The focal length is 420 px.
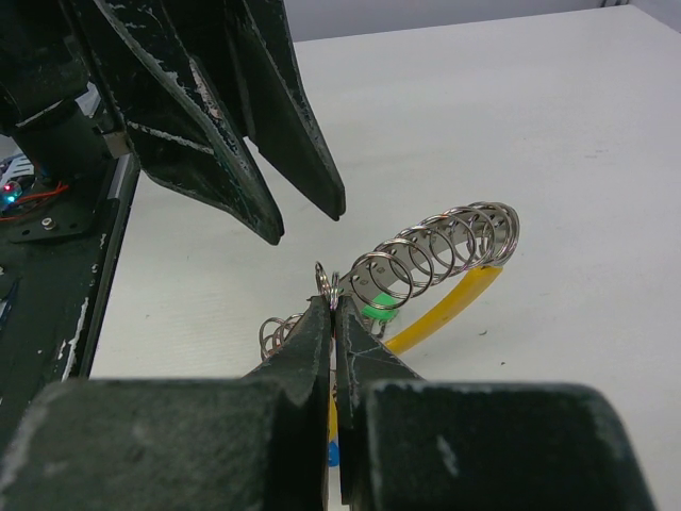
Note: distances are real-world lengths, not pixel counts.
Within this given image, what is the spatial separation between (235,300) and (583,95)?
1.470 feet

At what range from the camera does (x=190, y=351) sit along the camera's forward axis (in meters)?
0.286

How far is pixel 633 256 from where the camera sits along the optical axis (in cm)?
32.0

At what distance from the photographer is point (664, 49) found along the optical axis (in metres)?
0.533

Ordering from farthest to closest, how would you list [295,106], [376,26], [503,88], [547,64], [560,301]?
[376,26]
[547,64]
[503,88]
[560,301]
[295,106]

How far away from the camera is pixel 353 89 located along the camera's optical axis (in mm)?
502

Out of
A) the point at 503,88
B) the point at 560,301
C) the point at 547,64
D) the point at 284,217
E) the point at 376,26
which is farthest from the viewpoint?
the point at 376,26

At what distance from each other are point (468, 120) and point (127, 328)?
38.6 centimetres

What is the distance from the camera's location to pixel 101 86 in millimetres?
153

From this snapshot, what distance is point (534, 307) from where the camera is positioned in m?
0.295

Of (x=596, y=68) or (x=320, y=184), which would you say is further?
(x=596, y=68)

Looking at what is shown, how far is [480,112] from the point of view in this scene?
45.9 centimetres

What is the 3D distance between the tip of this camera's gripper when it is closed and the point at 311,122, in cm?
6.4

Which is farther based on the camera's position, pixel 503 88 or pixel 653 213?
pixel 503 88

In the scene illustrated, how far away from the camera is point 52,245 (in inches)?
13.87

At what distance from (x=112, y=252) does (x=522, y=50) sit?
551 millimetres

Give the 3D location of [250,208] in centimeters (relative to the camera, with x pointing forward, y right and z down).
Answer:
(13.5, -2.9, -1.6)

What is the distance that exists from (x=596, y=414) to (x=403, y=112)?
469 mm

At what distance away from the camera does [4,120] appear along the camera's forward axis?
323 millimetres

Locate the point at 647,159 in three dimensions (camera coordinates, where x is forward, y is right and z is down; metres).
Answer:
(0.395, 0.295, -0.094)

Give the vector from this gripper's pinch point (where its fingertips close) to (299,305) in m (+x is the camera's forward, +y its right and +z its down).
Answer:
(0.156, -0.028, 0.018)

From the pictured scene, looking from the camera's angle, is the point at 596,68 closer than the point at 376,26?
Yes

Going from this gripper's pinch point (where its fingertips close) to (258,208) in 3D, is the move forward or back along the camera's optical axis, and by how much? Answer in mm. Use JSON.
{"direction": "back", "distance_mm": 19}

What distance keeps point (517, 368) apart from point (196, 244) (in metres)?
0.264

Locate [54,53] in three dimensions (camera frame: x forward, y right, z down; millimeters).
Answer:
(315, -219, -156)

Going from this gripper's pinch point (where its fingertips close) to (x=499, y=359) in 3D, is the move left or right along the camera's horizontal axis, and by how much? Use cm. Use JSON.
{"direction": "right", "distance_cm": 10.6}

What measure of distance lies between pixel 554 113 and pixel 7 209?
556 mm
